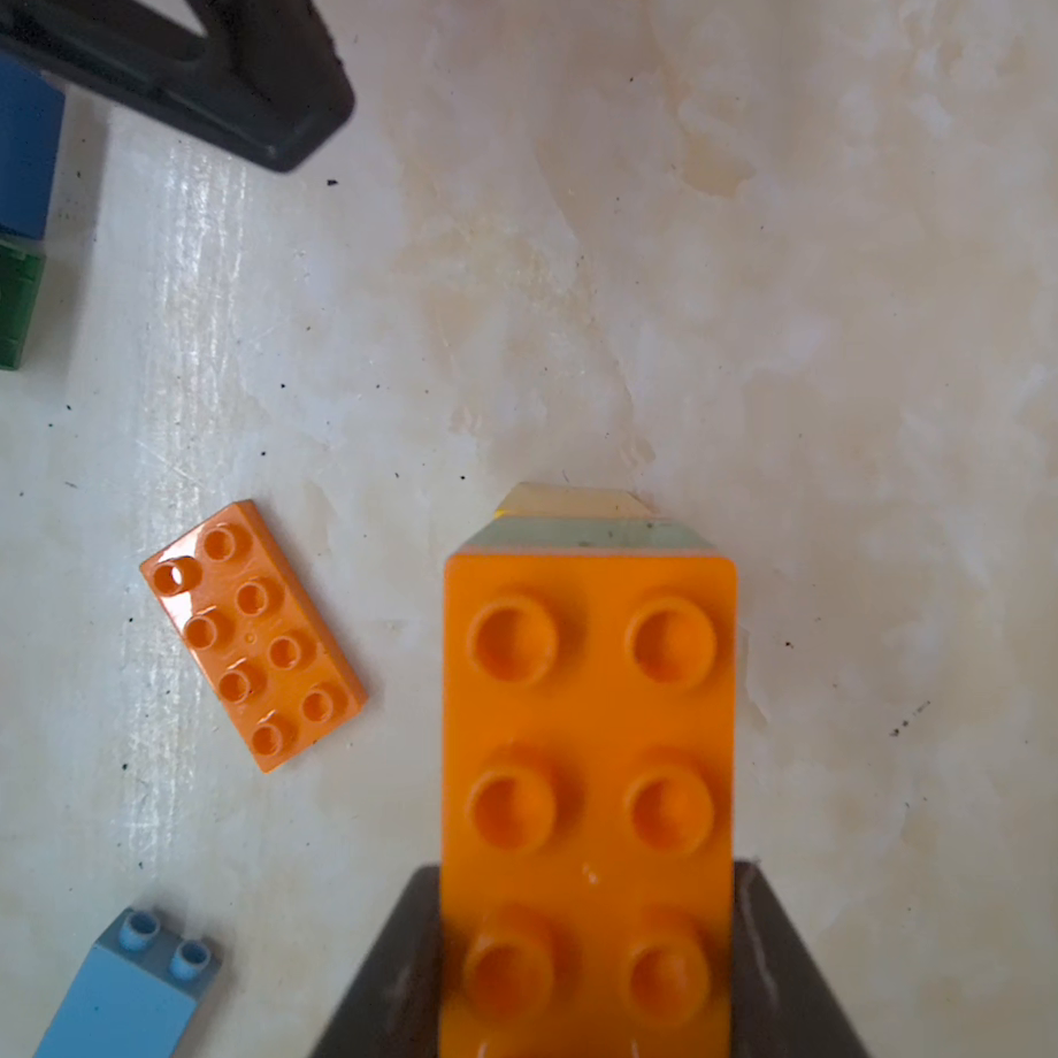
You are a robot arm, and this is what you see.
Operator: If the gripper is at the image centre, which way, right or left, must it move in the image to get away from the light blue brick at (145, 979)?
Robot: Right.
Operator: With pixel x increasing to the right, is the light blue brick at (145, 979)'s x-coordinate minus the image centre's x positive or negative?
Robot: Negative.
